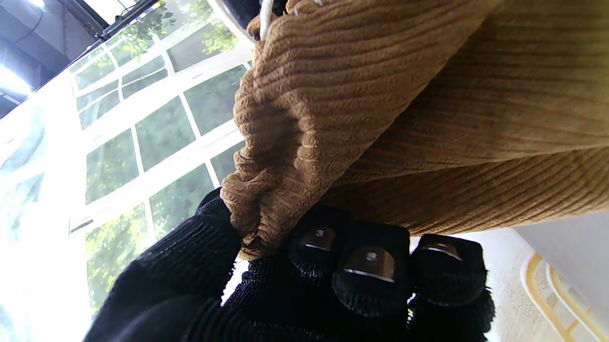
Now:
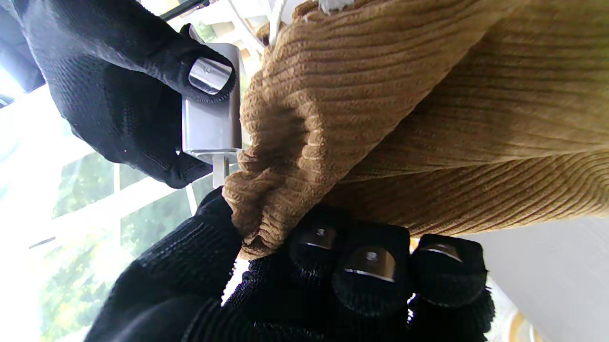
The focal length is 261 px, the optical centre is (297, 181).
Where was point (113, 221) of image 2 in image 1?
[143, 200]
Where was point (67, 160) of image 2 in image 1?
[89, 149]
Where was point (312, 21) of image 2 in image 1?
moved
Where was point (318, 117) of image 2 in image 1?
moved
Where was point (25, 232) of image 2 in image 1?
[64, 218]
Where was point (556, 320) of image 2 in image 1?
[572, 255]
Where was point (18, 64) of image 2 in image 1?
[21, 61]
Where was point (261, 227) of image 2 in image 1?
moved
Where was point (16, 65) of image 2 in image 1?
[19, 62]
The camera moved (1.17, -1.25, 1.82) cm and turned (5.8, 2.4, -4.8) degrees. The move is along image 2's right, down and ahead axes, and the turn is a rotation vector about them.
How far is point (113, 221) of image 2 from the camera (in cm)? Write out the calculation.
Match in image 1: (143, 200)
Lens distortion: small
Corrected for the turn = (143, 200) rotated by (-5.8, -2.4, 4.8) degrees = (124, 214)
Parallax in x = 124 - 113 = 11 px
Pixels from centre = 124 - 297 = -173 px
Depth = (focal length × move right - pixels from centre × move ahead) / parallax = (261 × 1.17 - (-173) × 1.82) / 11 = (305.37 - (-314.86)) / 11 = 620.23 / 11 = 56.4 cm
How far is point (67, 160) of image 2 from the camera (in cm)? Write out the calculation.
Match in image 1: (89, 149)
Lens distortion: small
Corrected for the turn = (89, 149) rotated by (-5.8, -2.4, 4.8) degrees = (75, 157)
Parallax in x = 75 - 67 = 8 px, too small to triangulate
Depth ≈ 72.9 cm
